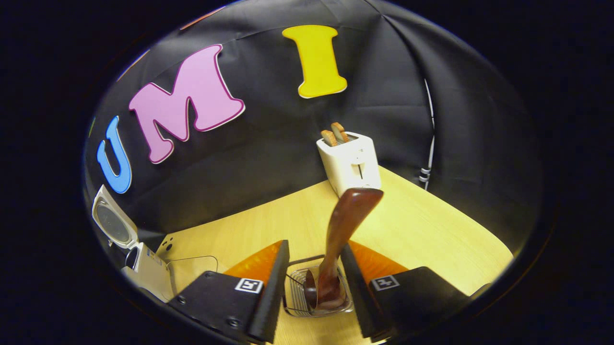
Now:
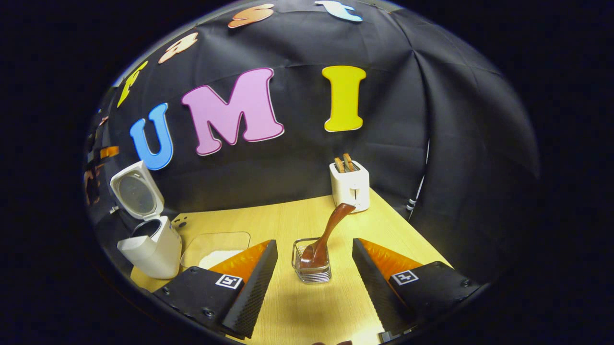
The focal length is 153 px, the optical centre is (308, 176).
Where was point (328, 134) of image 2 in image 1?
[305, 103]
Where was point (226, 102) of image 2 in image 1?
[170, 92]
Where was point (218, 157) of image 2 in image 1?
[176, 161]
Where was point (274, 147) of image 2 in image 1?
[239, 132]
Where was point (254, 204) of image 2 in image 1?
[235, 211]
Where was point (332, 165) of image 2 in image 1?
[319, 141]
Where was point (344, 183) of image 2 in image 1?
[341, 158]
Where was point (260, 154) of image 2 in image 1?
[223, 145]
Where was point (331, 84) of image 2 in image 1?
[297, 44]
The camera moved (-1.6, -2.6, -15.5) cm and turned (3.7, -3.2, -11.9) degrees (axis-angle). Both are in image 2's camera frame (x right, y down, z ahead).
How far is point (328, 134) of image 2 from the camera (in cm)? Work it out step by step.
Match in image 1: (305, 103)
Lens distortion: too large to triangulate
Depth by eye ≈ 55.3 cm
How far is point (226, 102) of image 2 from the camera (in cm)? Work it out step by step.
Match in image 1: (170, 92)
Lens distortion: too large to triangulate
Depth by eye ≈ 41.1 cm
